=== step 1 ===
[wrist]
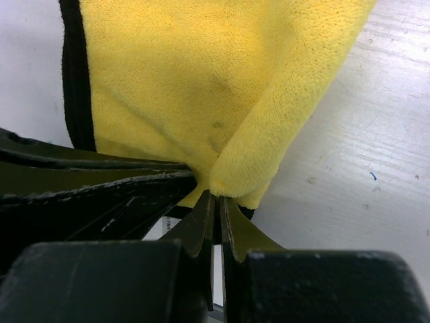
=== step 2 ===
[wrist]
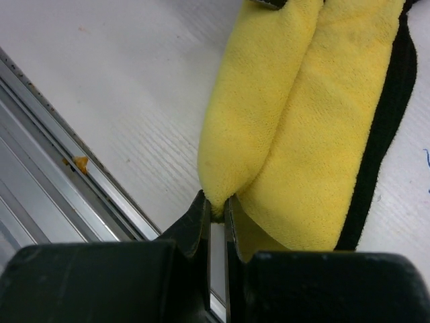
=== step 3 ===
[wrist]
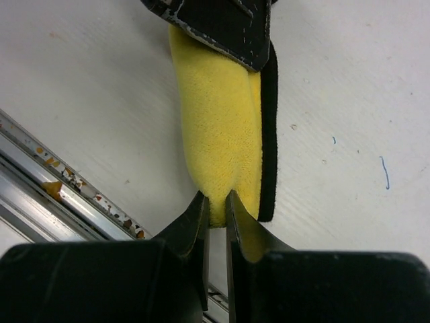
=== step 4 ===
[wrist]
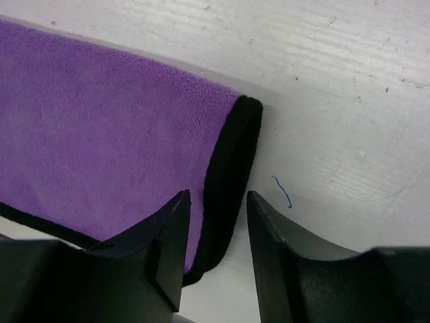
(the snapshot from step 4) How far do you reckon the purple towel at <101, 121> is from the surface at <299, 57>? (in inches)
4.9
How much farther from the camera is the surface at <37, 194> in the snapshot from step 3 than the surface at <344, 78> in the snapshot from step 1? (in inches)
1.2
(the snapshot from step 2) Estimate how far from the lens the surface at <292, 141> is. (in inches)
5.6
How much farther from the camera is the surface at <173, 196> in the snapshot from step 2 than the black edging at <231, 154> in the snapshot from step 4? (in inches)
1.0
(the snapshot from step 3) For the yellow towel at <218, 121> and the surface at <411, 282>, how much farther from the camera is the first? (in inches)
4.2
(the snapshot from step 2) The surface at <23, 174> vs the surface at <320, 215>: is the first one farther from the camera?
Yes
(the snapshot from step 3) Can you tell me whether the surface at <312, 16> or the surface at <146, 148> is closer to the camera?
surface at <146, 148>
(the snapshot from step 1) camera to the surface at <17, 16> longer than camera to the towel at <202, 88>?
Yes
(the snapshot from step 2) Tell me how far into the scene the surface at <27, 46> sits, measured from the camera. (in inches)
7.8
